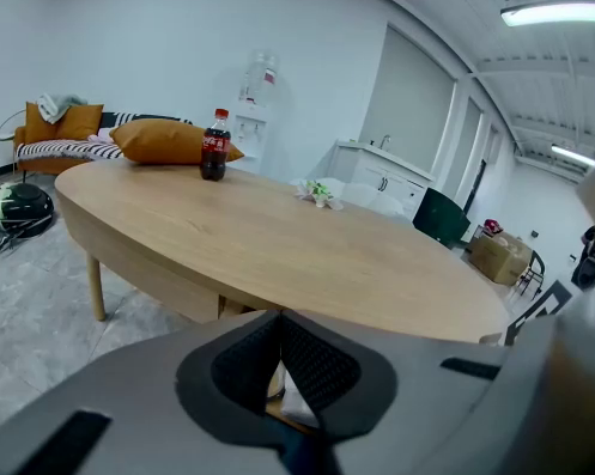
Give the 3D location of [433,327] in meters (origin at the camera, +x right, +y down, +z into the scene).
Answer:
(0.135, 0.089, 0.150)

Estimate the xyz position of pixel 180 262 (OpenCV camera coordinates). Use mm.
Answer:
(-96, 22, 132)

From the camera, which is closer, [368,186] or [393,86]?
[368,186]

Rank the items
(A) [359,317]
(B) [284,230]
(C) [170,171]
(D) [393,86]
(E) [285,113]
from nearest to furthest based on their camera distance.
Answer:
(A) [359,317] → (B) [284,230] → (C) [170,171] → (E) [285,113] → (D) [393,86]

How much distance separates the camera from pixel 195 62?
1000 mm

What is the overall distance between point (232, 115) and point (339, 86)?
108.6 centimetres

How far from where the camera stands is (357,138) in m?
1.692

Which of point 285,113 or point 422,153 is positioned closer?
point 285,113

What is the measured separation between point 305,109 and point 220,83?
80.5 cm

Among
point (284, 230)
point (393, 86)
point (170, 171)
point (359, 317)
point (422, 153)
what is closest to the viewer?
point (359, 317)

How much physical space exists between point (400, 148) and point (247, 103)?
187.9 centimetres

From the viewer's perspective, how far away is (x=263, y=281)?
0.488 feet

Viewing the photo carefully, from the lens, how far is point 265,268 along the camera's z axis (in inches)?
6.46

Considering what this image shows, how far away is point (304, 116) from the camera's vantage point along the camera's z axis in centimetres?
148.2

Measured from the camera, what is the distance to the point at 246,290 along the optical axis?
134mm

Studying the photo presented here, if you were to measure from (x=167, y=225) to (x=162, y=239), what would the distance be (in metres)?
0.030

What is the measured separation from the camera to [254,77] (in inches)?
40.08

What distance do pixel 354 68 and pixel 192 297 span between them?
2185 mm

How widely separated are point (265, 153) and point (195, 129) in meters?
1.279

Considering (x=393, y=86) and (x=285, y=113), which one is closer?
(x=285, y=113)

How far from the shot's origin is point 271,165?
5.392ft

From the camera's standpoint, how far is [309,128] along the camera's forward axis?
1.547 m

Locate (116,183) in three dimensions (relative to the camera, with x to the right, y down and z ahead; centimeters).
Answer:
(-30.1, -8.6, 21.0)
